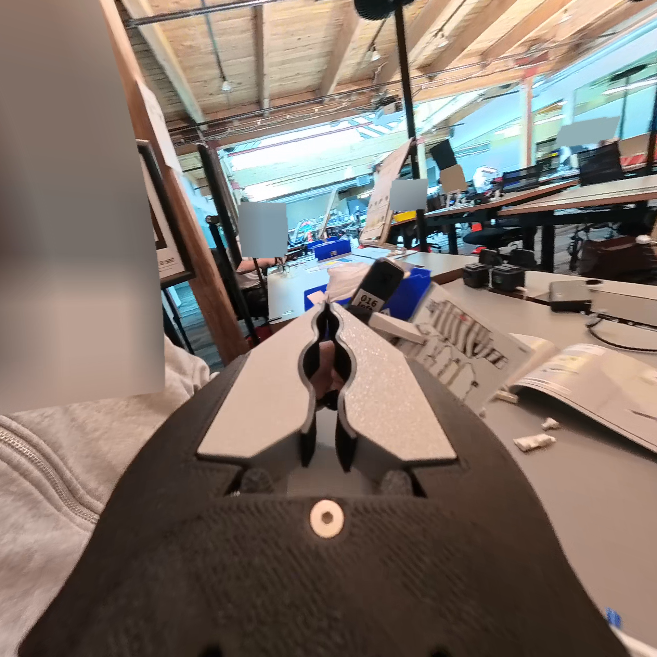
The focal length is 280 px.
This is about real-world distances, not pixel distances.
The spot at (552,410) to the spot at (582,40), how far? Answer: That's roughly 808.6 cm.
Can you tell how far the spot at (381,282) is from the camera? Answer: It's 37.1 cm away.
Please tell me the depth of the spot at (460,330) as seen from the camera. Answer: It's 21.1 cm away.
Is the spot at (269,53) less than 200 cm from the camera? Answer: no
